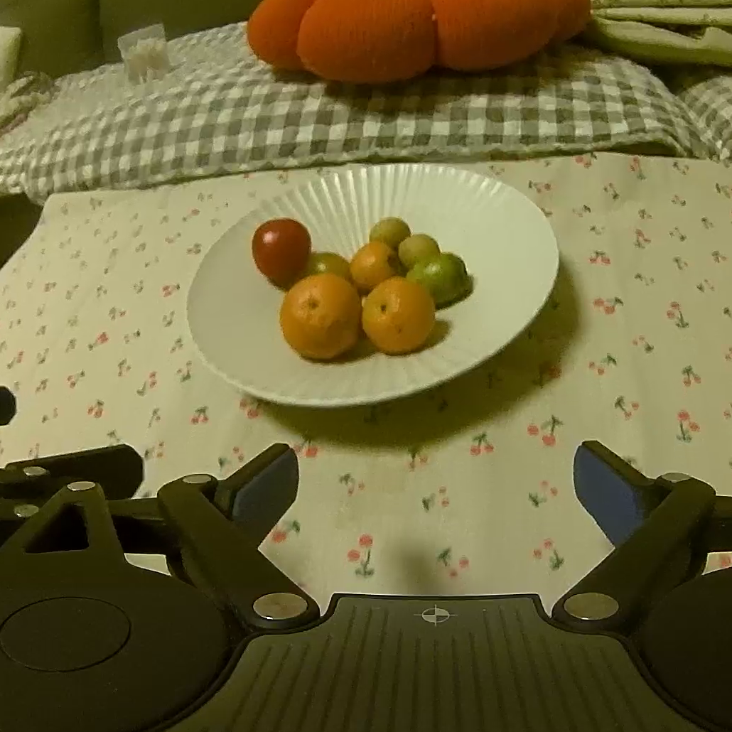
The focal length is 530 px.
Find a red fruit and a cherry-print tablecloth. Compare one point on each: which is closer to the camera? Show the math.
Red fruit: pixel (281, 250), depth: about 30.2 cm
Cherry-print tablecloth: pixel (721, 345), depth: about 26.8 cm
Depths: 26.8 < 30.2
Answer: cherry-print tablecloth
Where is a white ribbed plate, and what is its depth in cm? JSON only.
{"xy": [494, 231], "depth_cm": 31.7}
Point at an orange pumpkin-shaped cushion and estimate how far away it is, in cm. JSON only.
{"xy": [423, 14], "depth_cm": 39.4}
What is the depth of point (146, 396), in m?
0.282
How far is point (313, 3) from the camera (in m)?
0.420
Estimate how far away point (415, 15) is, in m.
0.393
